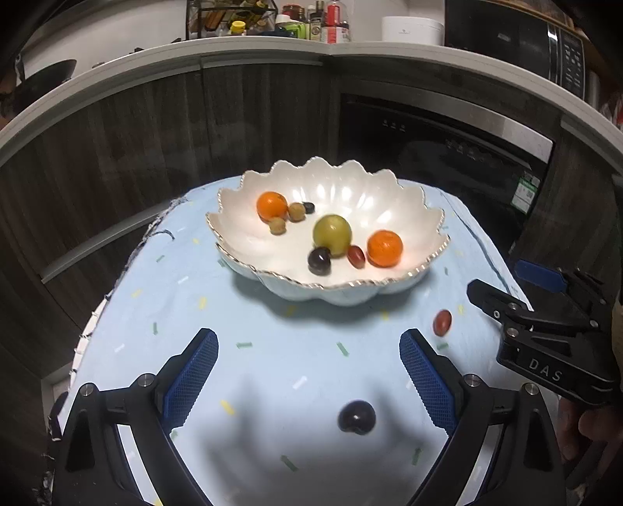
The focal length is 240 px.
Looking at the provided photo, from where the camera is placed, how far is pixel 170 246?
0.31 m

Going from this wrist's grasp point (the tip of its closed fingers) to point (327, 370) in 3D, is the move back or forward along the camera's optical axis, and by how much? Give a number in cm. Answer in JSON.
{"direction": "forward", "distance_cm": 6.3}

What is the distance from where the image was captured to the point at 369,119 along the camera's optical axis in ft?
1.82

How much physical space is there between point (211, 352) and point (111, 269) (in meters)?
0.61

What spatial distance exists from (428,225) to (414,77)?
41.5cm

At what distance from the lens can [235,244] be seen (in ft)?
0.87

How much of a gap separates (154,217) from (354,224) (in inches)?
19.13

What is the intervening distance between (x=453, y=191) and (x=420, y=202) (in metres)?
0.27

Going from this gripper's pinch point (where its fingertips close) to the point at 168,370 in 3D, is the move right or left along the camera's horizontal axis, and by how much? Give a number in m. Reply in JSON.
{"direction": "left", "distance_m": 0.051}

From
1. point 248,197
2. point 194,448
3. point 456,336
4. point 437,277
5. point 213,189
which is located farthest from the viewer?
point 213,189

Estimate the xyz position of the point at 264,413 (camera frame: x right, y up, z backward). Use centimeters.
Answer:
(-3.4, -11.6, -16.2)

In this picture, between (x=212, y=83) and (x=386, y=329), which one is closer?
(x=386, y=329)

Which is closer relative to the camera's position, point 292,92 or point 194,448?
point 194,448

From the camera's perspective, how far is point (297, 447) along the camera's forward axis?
0.14 m

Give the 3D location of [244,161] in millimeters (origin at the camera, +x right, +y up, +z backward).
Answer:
(-170, 283, -586)

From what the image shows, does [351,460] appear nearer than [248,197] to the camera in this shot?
Yes

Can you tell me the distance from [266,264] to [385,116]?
0.52 metres

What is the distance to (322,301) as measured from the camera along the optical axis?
249 millimetres

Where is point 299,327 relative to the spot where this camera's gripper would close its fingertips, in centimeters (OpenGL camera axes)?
(-0.8, -2.4, -9.5)

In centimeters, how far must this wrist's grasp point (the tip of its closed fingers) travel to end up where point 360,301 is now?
9.1

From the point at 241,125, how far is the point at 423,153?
0.46 meters

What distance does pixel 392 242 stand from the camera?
0.858ft

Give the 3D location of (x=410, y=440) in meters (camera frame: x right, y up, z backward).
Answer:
(0.081, -0.138, -0.141)

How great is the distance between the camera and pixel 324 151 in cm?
73.4

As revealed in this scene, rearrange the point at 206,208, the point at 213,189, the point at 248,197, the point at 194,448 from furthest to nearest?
the point at 213,189, the point at 206,208, the point at 248,197, the point at 194,448

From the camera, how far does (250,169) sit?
2.005 ft

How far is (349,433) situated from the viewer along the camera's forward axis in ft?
0.49
